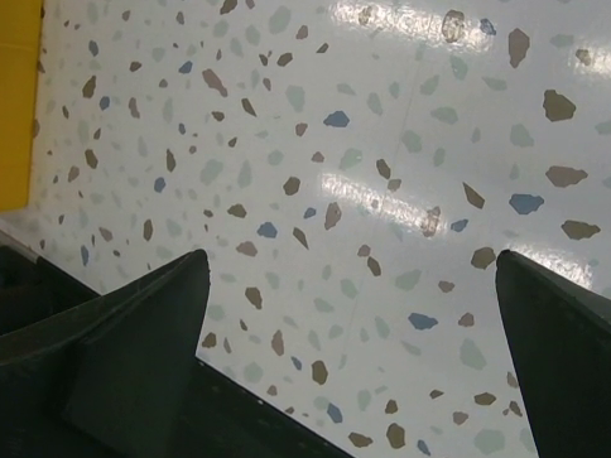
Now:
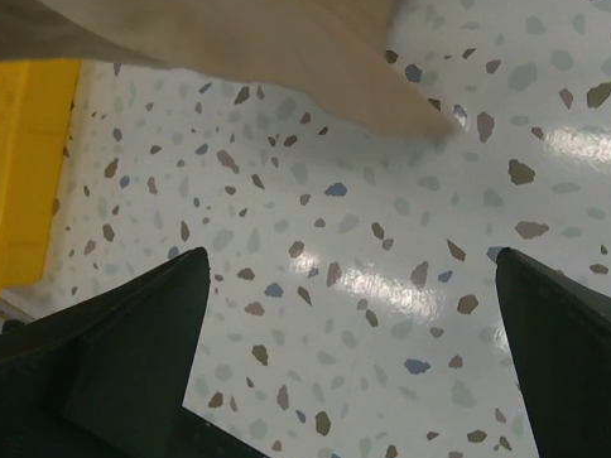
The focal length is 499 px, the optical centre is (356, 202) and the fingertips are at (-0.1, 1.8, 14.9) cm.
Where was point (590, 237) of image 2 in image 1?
out of view
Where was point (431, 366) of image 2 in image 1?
[438, 322]
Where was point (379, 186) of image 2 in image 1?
[386, 116]
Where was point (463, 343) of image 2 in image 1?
[476, 300]
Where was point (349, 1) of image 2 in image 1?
out of view
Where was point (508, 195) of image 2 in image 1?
[541, 134]
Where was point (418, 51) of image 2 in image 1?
out of view
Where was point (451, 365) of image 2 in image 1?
[461, 322]
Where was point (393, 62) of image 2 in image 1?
out of view
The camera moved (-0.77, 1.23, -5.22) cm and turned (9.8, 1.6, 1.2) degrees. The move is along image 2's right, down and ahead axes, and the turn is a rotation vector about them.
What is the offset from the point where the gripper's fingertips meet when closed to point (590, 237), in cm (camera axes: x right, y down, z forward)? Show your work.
Match in image 1: out of view, so can't triangulate
Depth ≈ 31.2 cm
Right of the camera ≈ 14.8 cm
Down from the camera ≈ 2.3 cm
From the fingertips = (right, down, depth) - fingertips = (14.8, 2.3, 31.2) - (-0.1, 1.8, 14.9) = (14.9, 0.5, 16.3) cm
Between the fingers? no
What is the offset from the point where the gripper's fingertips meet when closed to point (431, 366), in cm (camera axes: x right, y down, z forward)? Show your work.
Match in image 1: (438, 322)
Lens distortion: small
Without the rotation = (438, 322) rotated by (-9.8, -1.6, -1.2) degrees = (432, 415)
Shift in y = 415 - 366 = 49 px
Pixels from centre = 415 - 202 = 213 px
Depth = (focal length · move down - pixels from centre · move ahead) / shift = (499 · 1.23 - 213 · (-5.22)) / 49 = (613.77 - (-1111.86)) / 49 = 1725.63 / 49 = 35.2 cm
Right of the camera = (x - centre x) · depth / focal length = (431 - 356) · 35.2 / 499 = 5.3 cm
Down from the camera = (y - centre y) · depth / focal length = (366 - 202) · 35.2 / 499 = 11.6 cm
From the fingertips = (right, down, depth) - fingertips = (5.3, 11.6, 35.2) - (-0.1, 1.8, 14.9) = (5.4, 9.8, 20.3) cm
Between the fingers? no
